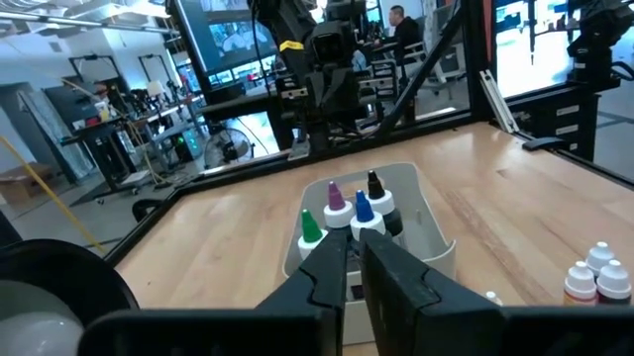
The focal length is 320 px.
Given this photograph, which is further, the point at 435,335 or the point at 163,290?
the point at 163,290

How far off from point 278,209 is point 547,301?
40.2cm

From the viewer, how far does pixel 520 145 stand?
539mm

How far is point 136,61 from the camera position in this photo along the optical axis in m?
4.637

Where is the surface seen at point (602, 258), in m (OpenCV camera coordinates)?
(0.207, 0.057, 0.233)

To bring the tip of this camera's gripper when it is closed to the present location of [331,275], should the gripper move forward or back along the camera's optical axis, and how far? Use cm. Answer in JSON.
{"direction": "back", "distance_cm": 3.8}

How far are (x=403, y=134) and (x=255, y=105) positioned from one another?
2.053 feet

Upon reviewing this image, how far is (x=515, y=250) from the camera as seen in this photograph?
1.060 feet

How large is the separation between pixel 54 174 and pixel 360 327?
5.580 m

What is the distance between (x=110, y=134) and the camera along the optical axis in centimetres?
374.5

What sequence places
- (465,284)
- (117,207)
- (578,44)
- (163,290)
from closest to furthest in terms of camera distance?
(465,284) < (163,290) < (578,44) < (117,207)

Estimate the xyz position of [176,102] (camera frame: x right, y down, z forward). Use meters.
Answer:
(-1.976, -1.096, 4.421)

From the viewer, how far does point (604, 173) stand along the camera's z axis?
1.316 ft

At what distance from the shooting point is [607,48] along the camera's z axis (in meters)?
0.635

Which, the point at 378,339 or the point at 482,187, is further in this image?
the point at 482,187

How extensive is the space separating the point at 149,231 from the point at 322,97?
44.3 cm

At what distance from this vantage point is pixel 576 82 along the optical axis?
2.238 feet

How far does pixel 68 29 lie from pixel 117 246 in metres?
5.162

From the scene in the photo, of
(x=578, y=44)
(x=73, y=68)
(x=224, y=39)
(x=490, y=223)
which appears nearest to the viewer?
(x=490, y=223)

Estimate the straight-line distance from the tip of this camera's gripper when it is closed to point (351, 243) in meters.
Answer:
0.165

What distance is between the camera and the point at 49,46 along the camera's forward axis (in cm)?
412.4

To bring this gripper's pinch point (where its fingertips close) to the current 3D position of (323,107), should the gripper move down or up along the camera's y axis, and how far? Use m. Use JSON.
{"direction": "up", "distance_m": 0.118}

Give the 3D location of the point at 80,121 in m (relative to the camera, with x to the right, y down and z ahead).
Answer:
(-2.900, -0.733, 3.856)

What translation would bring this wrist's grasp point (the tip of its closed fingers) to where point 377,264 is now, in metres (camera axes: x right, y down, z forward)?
(0.005, 0.002, -0.027)

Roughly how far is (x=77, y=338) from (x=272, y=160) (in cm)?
61.9

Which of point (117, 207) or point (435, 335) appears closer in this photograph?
point (435, 335)

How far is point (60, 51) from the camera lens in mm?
4180
